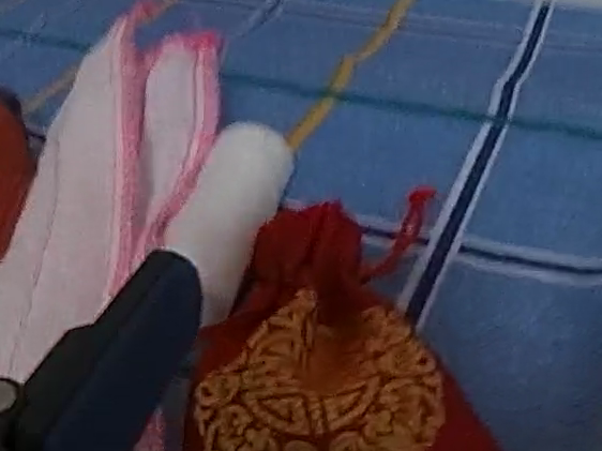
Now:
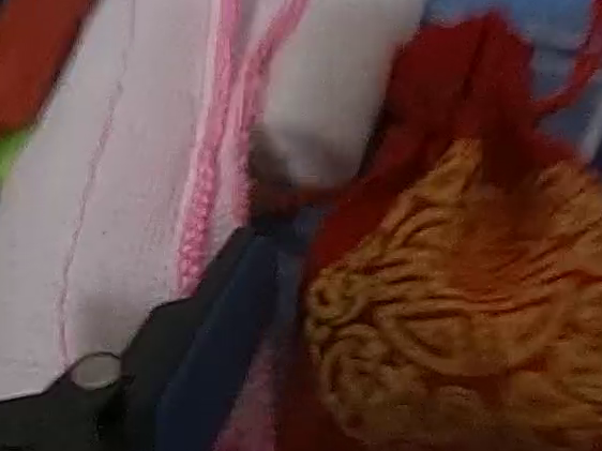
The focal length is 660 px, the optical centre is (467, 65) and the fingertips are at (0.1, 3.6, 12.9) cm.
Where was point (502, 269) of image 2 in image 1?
[331, 373]
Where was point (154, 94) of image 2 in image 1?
[74, 250]
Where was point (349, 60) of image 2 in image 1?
[223, 235]
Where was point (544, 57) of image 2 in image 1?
[370, 237]
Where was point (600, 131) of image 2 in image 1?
[411, 291]
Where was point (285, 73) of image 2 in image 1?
[176, 240]
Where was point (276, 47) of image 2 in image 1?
[169, 220]
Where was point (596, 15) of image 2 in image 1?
[412, 205]
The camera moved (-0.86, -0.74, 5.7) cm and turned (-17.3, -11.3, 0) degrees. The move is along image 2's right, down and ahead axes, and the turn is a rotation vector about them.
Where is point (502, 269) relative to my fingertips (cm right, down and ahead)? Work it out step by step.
Match in image 1: (331, 373)
Lens distortion: too large to triangulate
Estimated depth ≈ 10.6 cm
Right of the camera = (x - centre x) × depth / focal length = (502 - 467) × 10.6 / 660 = 0.6 cm
Down from the camera = (y - centre y) × depth / focal length = (269 - 65) × 10.6 / 660 = 3.3 cm
Offset = (right, down, depth) - fingertips = (0.6, 3.3, 10.6) - (0.1, 3.6, 12.9) = (0.5, -0.3, -2.3) cm
Between the fingers? yes
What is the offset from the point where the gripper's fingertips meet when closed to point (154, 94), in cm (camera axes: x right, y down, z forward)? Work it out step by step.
Match in image 1: (74, 250)
Lens distortion: too large to triangulate
Estimated depth ≈ 13.8 cm
Right of the camera ≈ -7.1 cm
Down from the camera ≈ 0.7 cm
Offset = (right, down, depth) - fingertips = (-7.1, 0.7, 13.8) - (0.1, 3.6, 12.9) = (-7.2, -2.9, 0.9) cm
Between the fingers? no
